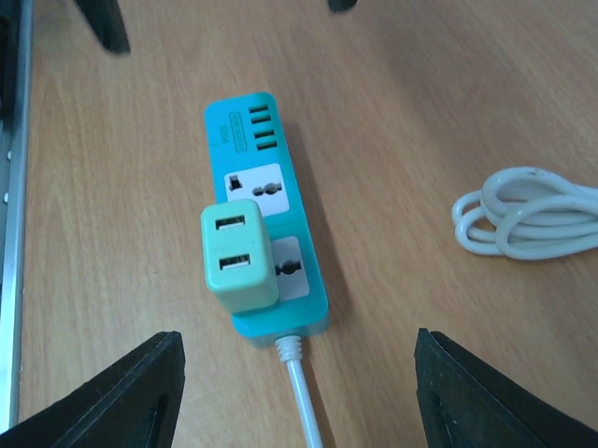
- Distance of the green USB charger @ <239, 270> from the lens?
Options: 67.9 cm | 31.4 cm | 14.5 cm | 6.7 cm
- 14.5 cm
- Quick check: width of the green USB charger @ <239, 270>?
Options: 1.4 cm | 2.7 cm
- 2.7 cm
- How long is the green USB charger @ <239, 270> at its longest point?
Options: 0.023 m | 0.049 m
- 0.049 m
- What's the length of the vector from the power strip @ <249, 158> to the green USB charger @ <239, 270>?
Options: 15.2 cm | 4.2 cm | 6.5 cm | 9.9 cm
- 9.9 cm
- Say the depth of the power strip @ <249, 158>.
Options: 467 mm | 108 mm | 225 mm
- 225 mm
